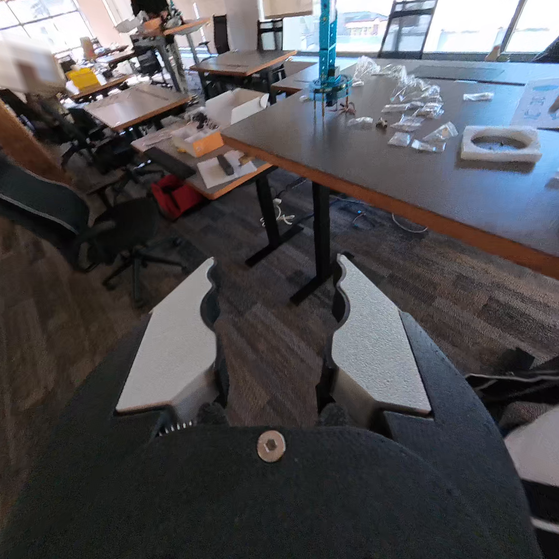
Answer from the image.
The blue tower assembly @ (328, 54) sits 0.599 m from the camera.
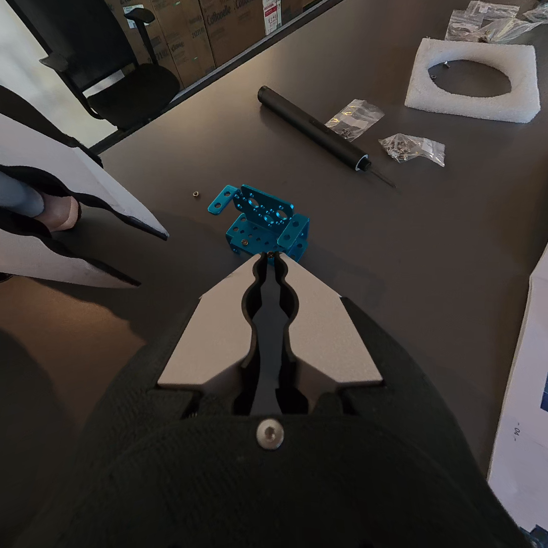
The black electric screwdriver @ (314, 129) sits 0.228 m from the camera.
